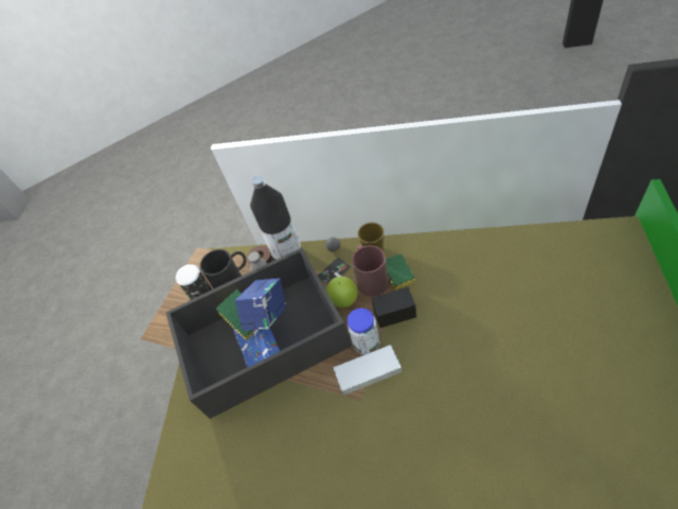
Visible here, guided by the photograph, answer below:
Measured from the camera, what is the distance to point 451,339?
1.18 m

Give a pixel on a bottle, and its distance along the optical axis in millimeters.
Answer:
(273, 218), 1233 millimeters

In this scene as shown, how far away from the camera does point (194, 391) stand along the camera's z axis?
110.1cm

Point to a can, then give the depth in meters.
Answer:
(192, 281), 1.272 meters

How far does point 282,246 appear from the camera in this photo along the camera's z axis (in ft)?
4.32

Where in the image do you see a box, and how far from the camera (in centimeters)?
(261, 304), 109.2 centimeters

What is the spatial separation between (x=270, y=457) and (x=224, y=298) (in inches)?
16.25

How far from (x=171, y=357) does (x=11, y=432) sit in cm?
72.9

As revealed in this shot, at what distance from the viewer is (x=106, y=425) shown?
2.04 metres

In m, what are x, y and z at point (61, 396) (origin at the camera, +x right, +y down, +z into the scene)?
(-1.231, 0.628, 2.163)

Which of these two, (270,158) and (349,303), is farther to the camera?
(270,158)

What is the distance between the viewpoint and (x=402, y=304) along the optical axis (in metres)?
1.19

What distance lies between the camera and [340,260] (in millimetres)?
1383

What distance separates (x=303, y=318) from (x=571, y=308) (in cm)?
66.6

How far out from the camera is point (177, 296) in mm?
1404

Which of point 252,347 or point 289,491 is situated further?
point 252,347

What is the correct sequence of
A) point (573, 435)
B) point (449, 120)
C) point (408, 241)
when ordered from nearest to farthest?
point (573, 435) → point (408, 241) → point (449, 120)

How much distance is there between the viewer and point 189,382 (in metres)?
1.10

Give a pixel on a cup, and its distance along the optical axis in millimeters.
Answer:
[371,234], 1363 millimeters

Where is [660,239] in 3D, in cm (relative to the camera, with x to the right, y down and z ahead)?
(78.8, -3.8, 119.4)

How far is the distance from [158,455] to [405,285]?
28.55 inches
